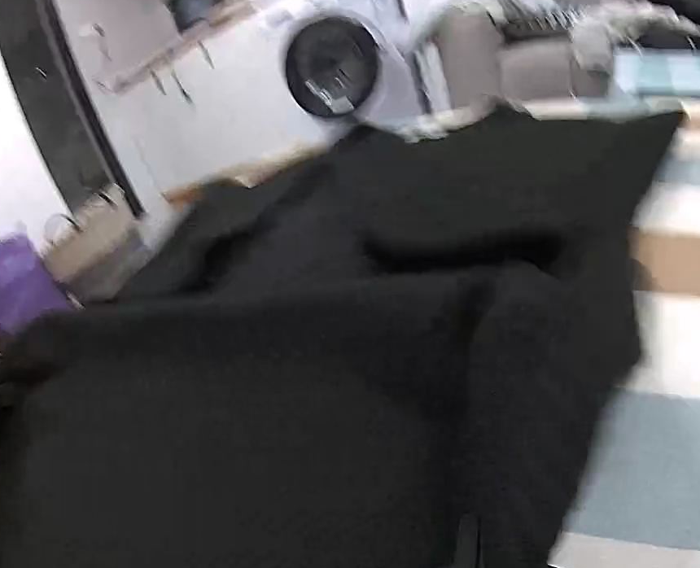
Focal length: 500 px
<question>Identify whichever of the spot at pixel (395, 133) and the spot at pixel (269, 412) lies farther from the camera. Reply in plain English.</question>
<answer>the spot at pixel (395, 133)</answer>
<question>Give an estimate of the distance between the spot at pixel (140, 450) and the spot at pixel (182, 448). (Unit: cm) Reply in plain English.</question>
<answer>3.5 cm</answer>
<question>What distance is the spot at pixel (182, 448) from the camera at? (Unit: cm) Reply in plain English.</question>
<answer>24.0 cm.</answer>
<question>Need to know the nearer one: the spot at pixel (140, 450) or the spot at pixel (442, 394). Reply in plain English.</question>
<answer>The spot at pixel (442, 394) is in front.</answer>
